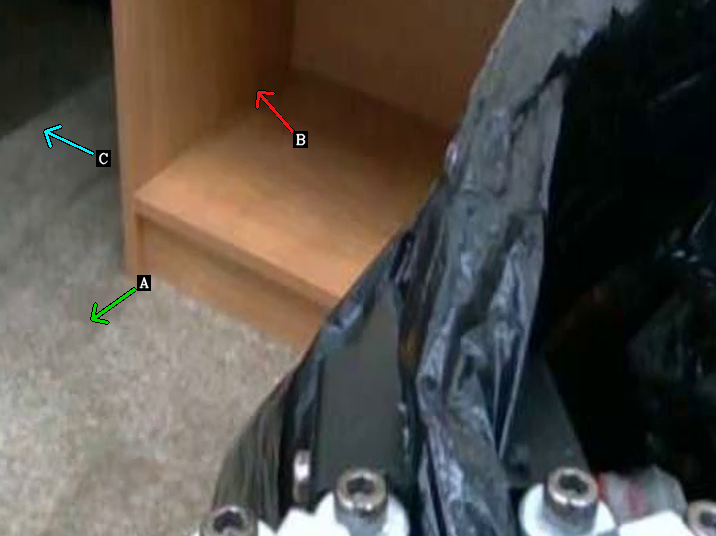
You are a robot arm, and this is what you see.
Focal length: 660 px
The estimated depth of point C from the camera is 29.4 inches.
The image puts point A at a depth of 22.2 inches.
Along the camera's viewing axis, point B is 28.7 inches out.
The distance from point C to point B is 9.6 inches.
